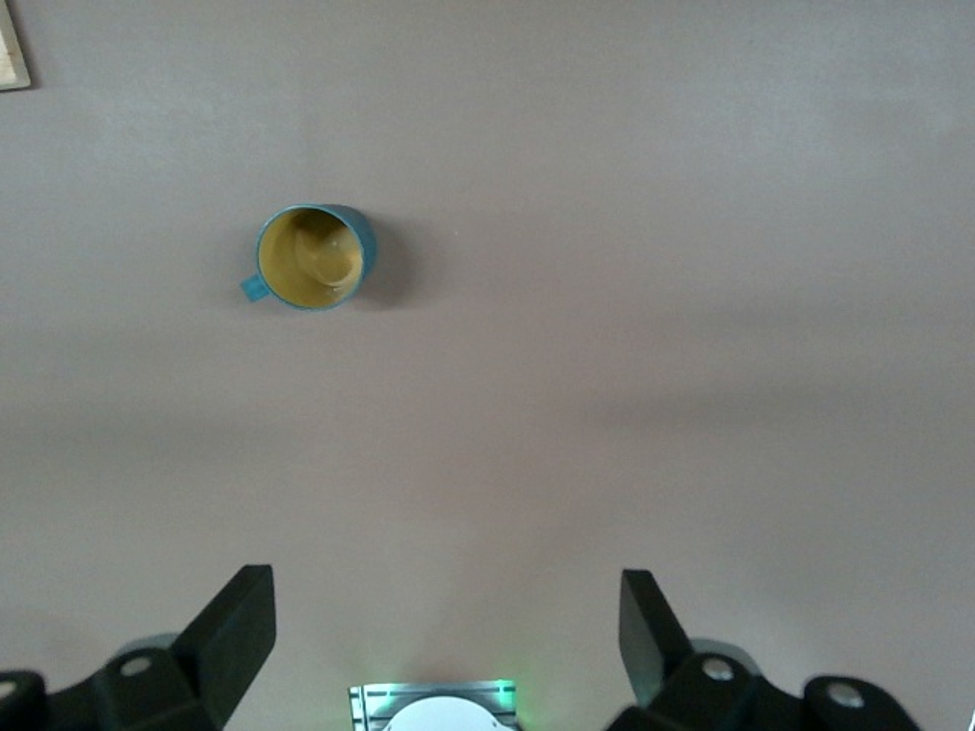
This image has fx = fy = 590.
Tell me whether the jaws would still fall short of the cup once pushed 270 millimeters along their axis. Yes or no?
Answer: Yes
What lateral offset do the fingertips have to make up to be aligned with the cup?
Answer: Left 145 millimeters
Work out whether, in its camera frame, the gripper shifts up or down to point straight at the cup.
Answer: Up
